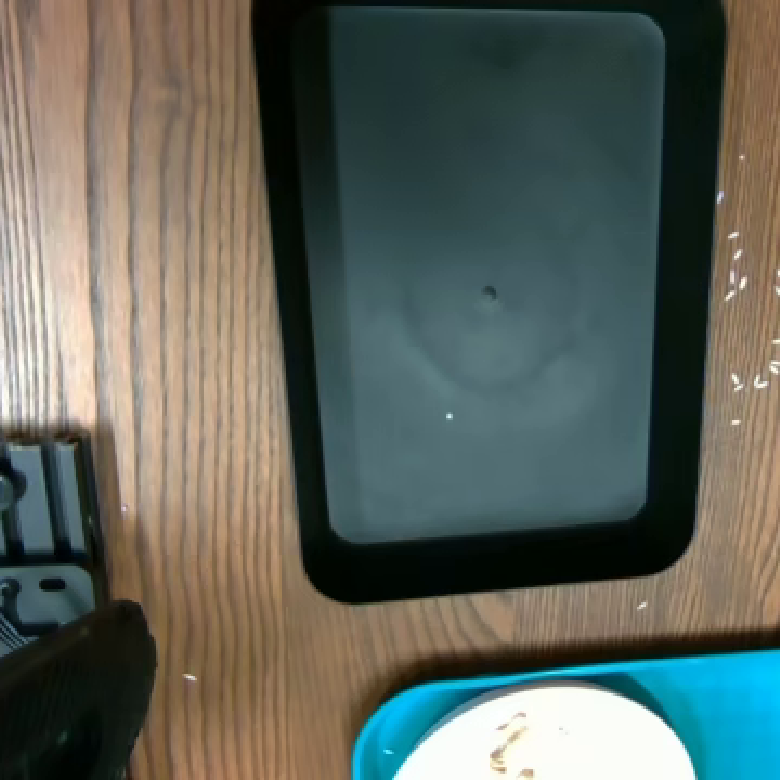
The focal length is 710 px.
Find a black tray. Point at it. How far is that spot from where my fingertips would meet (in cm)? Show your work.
Where the fingertips would meet: at (486, 641), depth: about 9.5 cm
Black tray: at (492, 131), depth: about 31.6 cm
Forward = object depth - fingertip depth = 31.6 - 9.5 = 22.1 cm
Right of the fingertips: about 0.1 cm
Down from the fingertips: about -15.1 cm
Straight-line distance = sqrt(forward^2 + right^2 + down^2) = sqrt(22.1^2 + 0.1^2 + (-15.1)^2) = 26.8 cm
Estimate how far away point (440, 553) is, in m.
0.364
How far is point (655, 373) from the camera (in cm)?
35.9
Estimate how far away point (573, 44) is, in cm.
31.1
